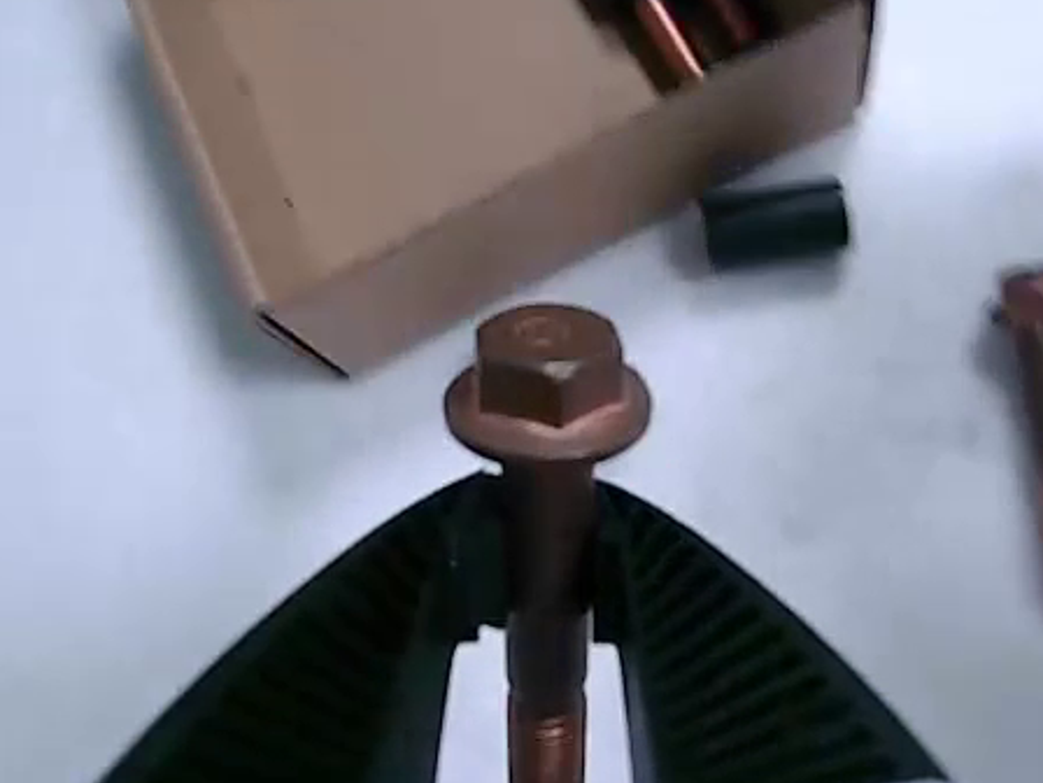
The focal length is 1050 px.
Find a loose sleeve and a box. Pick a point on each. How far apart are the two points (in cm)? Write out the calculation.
Loose sleeve: at (771, 222), depth ≈ 26.4 cm
Box: at (543, 208), depth ≈ 26.1 cm
Offset in the image plane ≈ 5.7 cm
Depth offset = 26.4 - 26.1 = 0.3 cm
Distance = sqrt(offset in the image plane^2 + depth offset^2) = sqrt(5.7^2 + 0.3^2) = 5.7 cm
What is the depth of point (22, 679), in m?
0.267
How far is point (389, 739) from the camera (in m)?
0.090
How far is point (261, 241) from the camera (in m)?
0.278
